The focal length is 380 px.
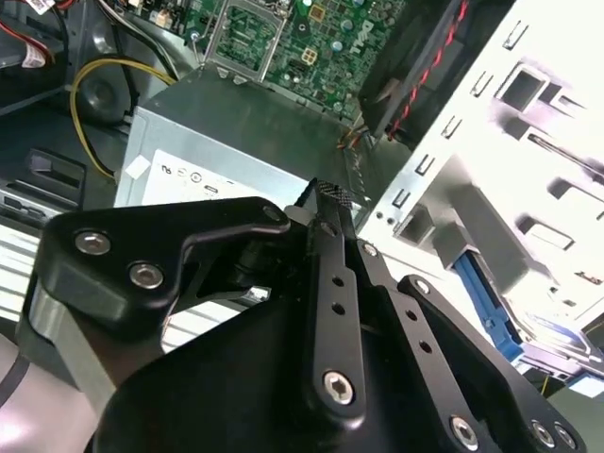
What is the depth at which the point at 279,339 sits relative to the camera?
0.079m

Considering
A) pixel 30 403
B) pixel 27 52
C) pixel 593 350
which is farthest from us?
pixel 30 403

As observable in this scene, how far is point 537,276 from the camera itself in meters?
0.259

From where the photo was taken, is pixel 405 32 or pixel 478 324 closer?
pixel 405 32

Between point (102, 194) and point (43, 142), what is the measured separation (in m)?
0.079

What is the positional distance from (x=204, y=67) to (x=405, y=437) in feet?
0.962

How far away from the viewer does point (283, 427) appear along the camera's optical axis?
0.200 feet

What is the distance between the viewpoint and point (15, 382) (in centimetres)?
38.9

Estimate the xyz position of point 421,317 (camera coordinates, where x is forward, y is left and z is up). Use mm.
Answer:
(95, -31, -24)

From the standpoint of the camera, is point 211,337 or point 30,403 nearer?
point 211,337

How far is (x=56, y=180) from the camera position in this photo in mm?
225

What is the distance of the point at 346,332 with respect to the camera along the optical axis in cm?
7.7

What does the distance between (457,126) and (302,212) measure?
0.313 ft

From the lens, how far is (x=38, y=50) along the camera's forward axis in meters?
0.264

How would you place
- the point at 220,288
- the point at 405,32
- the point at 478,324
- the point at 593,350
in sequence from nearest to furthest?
1. the point at 220,288
2. the point at 405,32
3. the point at 593,350
4. the point at 478,324

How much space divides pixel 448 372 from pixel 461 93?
136mm

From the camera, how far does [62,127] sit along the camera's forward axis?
12.27 inches

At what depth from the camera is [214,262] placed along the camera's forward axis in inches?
4.05

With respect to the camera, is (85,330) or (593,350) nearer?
(85,330)

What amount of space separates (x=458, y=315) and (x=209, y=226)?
74 millimetres

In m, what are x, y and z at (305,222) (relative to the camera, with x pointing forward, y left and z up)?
(0.130, -0.002, 0.001)

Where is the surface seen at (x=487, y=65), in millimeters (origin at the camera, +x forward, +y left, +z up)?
(163, -82, 70)

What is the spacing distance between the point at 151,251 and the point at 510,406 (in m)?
0.085
